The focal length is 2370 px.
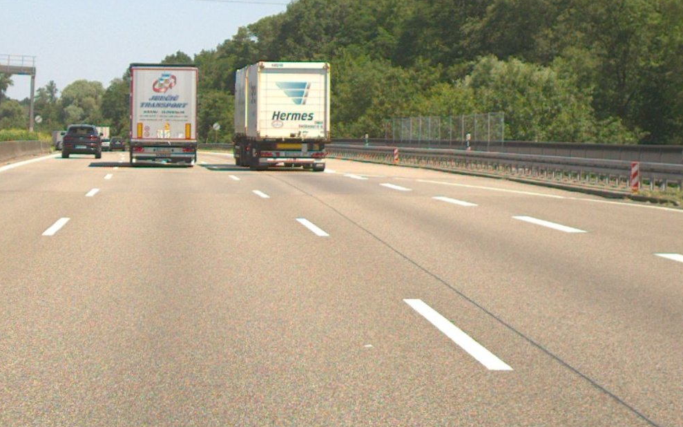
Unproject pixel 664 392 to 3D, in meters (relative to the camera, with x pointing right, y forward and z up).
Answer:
(1.84, 13.70, -1.02)

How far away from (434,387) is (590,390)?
91 cm

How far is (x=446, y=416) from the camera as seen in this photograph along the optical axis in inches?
497

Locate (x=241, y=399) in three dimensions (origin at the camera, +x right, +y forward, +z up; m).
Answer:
(-0.56, 13.15, -1.02)

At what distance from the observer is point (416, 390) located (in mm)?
13794

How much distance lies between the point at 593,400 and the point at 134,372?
292 cm

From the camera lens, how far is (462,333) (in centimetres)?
1761

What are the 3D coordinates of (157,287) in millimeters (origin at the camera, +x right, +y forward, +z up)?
(-1719, 22054, -684)

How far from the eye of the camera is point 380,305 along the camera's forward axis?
20.1 metres

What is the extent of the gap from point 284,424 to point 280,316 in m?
6.69

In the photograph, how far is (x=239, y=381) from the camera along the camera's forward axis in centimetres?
1414

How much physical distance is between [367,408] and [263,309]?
688 cm

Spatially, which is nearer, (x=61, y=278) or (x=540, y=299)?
(x=540, y=299)

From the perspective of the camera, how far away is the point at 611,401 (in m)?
13.3

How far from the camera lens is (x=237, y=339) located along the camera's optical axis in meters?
16.8

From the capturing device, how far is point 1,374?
47.3 ft

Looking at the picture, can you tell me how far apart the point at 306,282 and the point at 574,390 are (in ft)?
29.8

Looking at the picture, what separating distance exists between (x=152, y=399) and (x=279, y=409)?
0.78 meters

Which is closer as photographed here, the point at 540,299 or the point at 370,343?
the point at 370,343

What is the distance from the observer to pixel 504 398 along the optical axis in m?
13.4

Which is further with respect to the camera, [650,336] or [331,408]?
[650,336]

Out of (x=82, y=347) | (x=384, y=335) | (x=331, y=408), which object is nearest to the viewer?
(x=331, y=408)

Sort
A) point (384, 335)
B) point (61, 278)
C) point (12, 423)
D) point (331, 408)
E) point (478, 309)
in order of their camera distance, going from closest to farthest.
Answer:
point (12, 423)
point (331, 408)
point (384, 335)
point (478, 309)
point (61, 278)
